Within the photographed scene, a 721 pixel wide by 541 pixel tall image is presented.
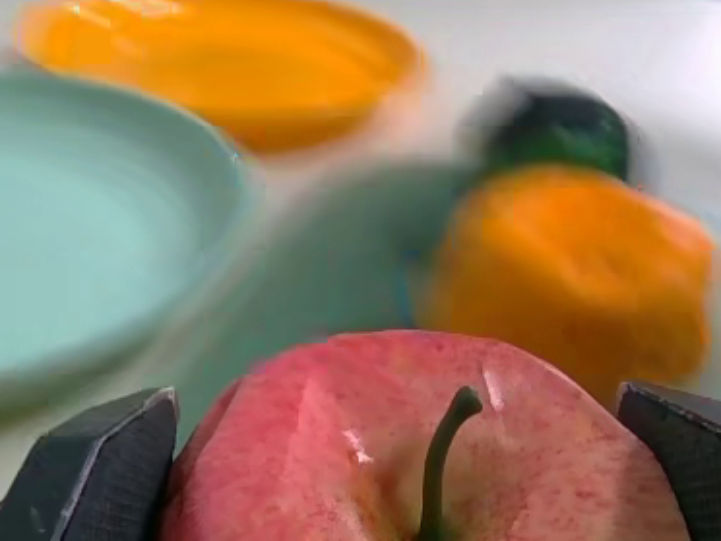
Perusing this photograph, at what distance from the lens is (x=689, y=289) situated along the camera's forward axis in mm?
171

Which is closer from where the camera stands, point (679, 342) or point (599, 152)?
point (679, 342)

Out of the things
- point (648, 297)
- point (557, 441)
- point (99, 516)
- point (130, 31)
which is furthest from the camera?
point (130, 31)

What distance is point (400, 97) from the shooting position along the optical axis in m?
0.375

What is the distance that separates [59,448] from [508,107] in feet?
0.695

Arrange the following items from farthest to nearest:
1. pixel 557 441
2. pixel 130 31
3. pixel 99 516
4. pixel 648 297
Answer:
pixel 130 31 → pixel 648 297 → pixel 557 441 → pixel 99 516

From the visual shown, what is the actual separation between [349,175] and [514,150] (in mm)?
91

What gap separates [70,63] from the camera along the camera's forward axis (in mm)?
370

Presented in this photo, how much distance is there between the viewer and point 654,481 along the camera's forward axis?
3.29 inches

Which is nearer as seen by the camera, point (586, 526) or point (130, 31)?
point (586, 526)

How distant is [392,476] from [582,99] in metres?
0.199

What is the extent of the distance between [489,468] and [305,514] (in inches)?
0.98

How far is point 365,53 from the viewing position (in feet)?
1.417

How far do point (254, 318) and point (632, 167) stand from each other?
0.129 m

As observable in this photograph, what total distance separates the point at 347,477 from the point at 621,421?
39mm

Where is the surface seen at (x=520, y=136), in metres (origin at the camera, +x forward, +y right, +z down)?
(0.246, 0.050, -0.041)

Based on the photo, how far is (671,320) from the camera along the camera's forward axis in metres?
0.168

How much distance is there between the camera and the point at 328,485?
7.8 cm

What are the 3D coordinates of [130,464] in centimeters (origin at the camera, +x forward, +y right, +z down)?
(7.7, -2.4, 2.0)

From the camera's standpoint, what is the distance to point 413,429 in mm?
92

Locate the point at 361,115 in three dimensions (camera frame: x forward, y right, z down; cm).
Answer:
(35.5, 0.0, -6.9)

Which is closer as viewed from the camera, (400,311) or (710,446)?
(710,446)

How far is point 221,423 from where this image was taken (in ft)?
0.283
